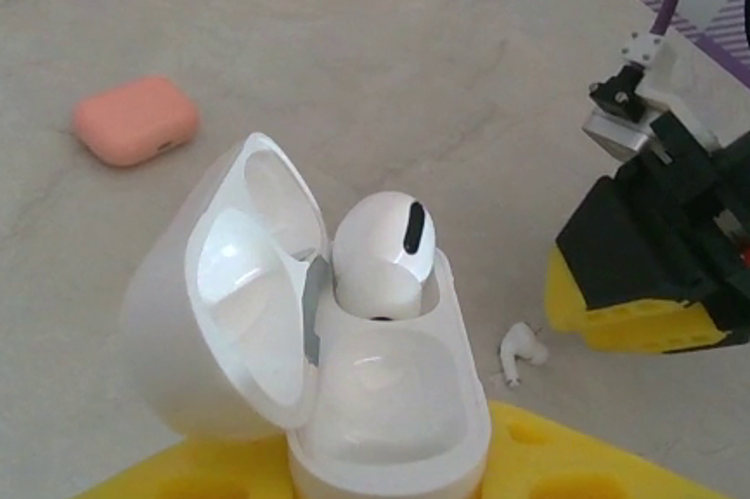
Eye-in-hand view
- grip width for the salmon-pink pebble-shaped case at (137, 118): 5.9 cm
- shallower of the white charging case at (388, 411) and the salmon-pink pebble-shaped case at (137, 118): the white charging case
